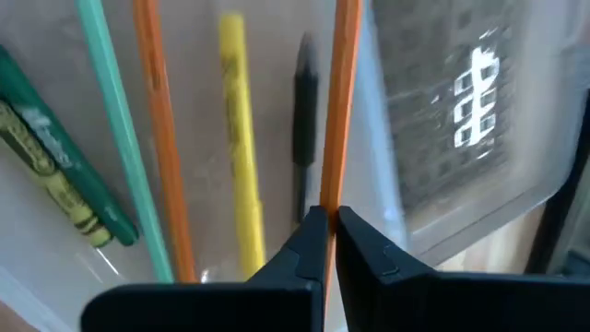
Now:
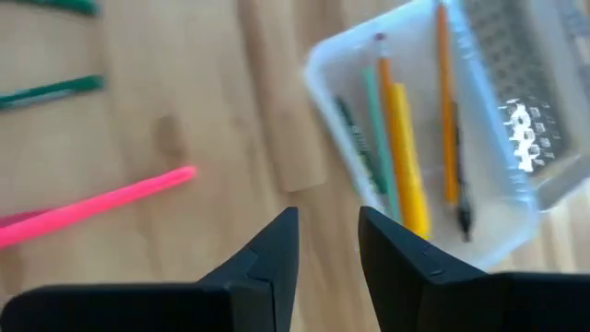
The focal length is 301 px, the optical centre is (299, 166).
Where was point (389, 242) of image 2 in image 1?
on the gripper
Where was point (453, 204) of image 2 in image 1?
hidden
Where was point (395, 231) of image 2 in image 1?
on the gripper
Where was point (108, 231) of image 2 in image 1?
out of view
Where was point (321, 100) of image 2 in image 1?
out of view
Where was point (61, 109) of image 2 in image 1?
out of view
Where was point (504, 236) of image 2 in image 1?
hidden
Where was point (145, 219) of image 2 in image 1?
out of view
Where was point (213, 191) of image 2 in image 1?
out of view
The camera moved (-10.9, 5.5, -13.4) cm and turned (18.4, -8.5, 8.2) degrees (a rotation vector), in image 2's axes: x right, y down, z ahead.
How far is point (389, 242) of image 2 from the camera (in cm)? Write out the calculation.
Same point in image 1: it moves with the camera, so can't triangulate
Depth by eye ≈ 7.4 cm
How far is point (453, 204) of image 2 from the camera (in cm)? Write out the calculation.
Same point in image 1: hidden, so can't triangulate
Depth by eye ≈ 27.4 cm
